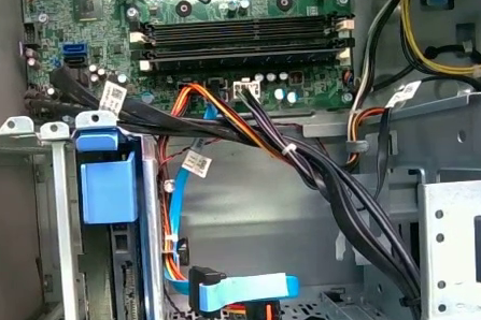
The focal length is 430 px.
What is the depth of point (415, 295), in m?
0.206
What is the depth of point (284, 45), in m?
0.309
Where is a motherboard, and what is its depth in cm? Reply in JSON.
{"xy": [152, 5], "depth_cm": 31.4}
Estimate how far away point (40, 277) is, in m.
0.322
